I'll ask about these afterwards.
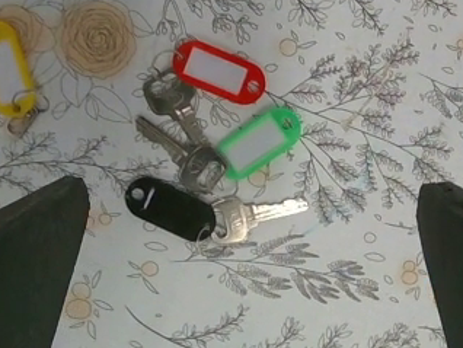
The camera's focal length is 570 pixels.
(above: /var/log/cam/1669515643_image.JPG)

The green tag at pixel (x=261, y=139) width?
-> 0.023 m
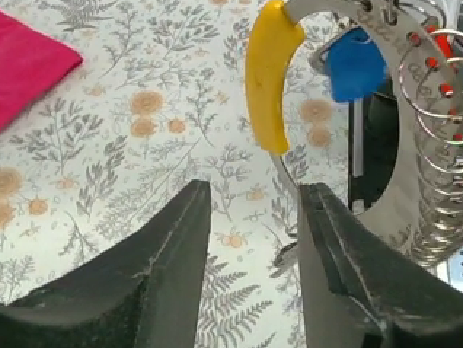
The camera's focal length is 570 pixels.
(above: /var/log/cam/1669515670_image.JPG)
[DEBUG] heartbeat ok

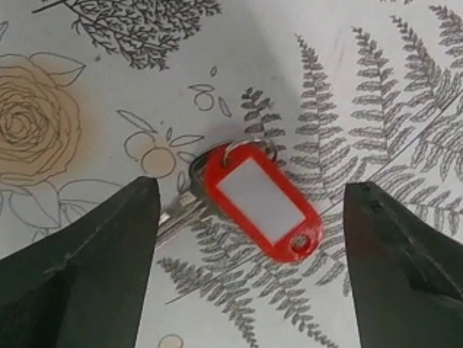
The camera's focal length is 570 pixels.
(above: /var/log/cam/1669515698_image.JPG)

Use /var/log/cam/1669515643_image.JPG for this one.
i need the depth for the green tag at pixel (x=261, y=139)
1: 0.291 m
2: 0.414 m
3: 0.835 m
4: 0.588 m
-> 1
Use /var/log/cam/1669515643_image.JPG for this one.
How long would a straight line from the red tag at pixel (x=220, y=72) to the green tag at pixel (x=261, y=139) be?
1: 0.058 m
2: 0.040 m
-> 2
